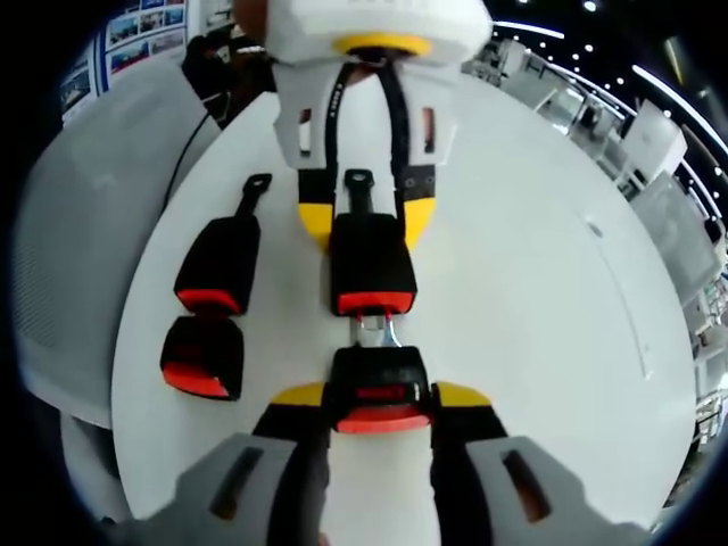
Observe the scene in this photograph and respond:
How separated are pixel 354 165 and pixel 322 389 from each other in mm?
228

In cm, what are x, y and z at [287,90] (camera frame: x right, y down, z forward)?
(-4.0, -8.8, 8.2)

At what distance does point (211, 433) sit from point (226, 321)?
74 mm

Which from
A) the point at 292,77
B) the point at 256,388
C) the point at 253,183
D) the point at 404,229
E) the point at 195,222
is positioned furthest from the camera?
the point at 253,183

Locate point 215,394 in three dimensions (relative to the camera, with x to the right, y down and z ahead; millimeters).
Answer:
(-82, 60, 96)

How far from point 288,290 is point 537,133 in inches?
32.05

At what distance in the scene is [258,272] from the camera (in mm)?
162

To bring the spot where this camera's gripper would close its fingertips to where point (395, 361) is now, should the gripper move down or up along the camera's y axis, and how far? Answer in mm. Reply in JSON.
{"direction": "up", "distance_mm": 21}

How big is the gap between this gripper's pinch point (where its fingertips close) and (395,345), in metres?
0.028

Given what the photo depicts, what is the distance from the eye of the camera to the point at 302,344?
0.458ft

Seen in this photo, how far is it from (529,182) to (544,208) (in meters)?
0.062

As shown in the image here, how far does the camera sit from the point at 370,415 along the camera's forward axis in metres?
0.099

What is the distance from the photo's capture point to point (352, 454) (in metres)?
0.108

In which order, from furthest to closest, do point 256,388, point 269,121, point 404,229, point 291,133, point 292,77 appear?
point 269,121 > point 404,229 > point 256,388 > point 291,133 > point 292,77

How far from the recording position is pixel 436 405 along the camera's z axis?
0.089 m

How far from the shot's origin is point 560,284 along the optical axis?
0.191m

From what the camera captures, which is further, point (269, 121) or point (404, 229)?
point (269, 121)

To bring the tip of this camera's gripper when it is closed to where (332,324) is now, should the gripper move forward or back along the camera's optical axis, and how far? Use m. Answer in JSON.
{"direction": "forward", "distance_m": 0.023}

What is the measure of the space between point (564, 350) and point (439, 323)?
0.415ft

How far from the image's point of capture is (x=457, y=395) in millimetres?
90

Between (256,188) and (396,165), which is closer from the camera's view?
(396,165)

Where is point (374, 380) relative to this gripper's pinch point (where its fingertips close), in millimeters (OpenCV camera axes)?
(-3, -14, -18)

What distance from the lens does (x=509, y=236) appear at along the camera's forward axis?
0.215m

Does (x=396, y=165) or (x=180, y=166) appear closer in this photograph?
(x=396, y=165)

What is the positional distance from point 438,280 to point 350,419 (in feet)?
0.383

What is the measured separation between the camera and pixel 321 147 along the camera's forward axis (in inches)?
4.28

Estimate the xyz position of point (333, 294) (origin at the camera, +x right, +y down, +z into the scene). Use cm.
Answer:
(-2.1, 0.9, 13.5)
